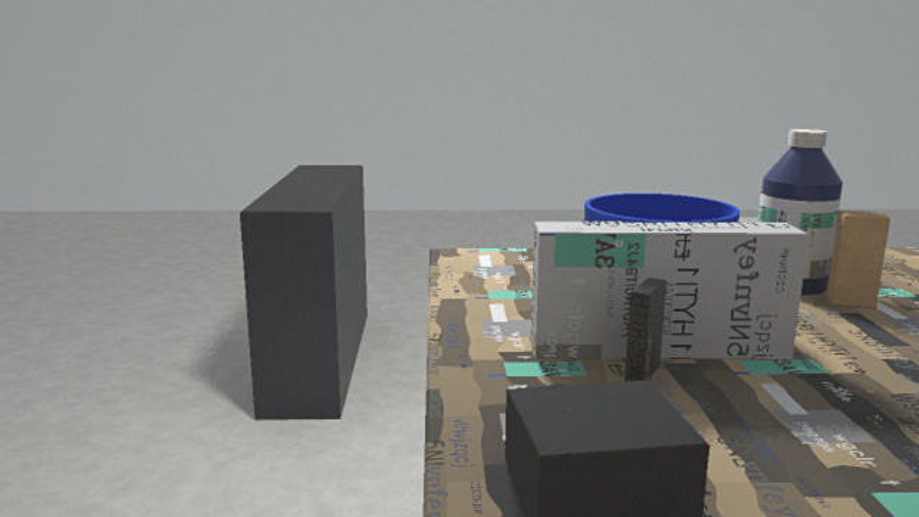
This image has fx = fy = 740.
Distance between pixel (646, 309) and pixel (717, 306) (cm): 7.7
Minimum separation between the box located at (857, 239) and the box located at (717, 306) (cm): 12.0
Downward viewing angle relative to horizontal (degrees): 15
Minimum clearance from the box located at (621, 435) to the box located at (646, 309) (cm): 7.7
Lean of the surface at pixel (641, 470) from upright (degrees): 0
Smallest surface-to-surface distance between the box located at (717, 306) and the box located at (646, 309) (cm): 0.8
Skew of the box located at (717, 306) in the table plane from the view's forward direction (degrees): 90
